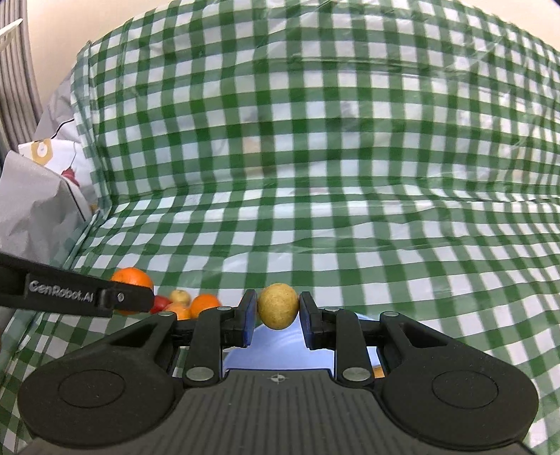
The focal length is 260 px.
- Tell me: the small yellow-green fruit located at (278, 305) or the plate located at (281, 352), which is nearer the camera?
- The small yellow-green fruit
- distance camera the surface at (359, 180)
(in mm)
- 491 millimeters
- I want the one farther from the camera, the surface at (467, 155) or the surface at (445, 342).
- The surface at (467, 155)
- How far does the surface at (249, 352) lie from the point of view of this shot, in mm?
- 243 millimeters
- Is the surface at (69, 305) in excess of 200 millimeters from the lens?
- No
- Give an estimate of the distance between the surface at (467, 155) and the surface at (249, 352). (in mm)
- 534 millimeters
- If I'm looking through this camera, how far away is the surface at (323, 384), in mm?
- 53 millimeters
